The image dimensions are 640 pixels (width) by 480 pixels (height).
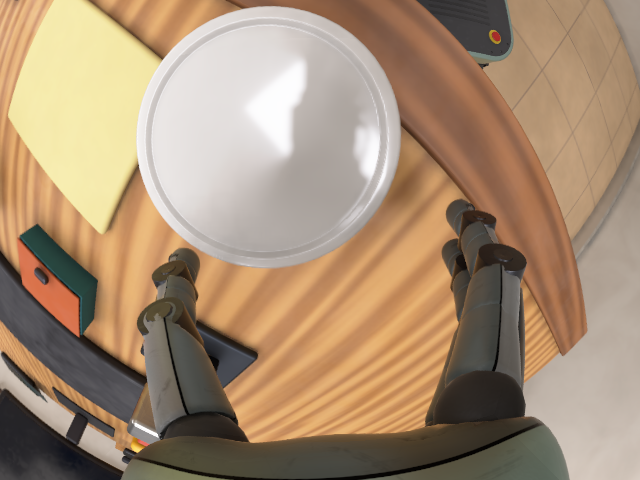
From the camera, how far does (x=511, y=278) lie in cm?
6.0

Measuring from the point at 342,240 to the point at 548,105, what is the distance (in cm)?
143.1

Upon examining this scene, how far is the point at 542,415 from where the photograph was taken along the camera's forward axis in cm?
77.5

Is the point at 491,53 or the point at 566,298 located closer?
the point at 566,298

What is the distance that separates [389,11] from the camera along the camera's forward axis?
0.377 ft

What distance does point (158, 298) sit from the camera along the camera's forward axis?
0.091 metres

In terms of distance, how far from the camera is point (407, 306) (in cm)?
23.4

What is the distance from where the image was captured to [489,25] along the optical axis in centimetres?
46.1

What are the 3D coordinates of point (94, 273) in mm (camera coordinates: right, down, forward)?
(-252, 37, 209)

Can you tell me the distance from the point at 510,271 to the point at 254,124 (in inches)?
3.56

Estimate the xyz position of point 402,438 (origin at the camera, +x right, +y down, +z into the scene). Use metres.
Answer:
(0.013, 0.030, 0.030)

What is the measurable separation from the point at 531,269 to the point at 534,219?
6.3cm

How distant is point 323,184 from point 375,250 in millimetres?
130

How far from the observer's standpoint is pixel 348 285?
0.720ft

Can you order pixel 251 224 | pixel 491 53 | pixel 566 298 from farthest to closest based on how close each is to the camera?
pixel 491 53
pixel 566 298
pixel 251 224

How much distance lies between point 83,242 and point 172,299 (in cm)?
22.4

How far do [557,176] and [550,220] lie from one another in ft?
4.287

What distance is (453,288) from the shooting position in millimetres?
104

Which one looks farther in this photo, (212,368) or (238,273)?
(238,273)

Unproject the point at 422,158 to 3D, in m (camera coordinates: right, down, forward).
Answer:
(0.075, -0.059, 0.171)

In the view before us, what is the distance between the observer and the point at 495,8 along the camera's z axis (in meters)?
0.427

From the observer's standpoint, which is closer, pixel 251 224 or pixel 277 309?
pixel 251 224

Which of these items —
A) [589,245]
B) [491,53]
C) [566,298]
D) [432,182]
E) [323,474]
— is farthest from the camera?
[589,245]
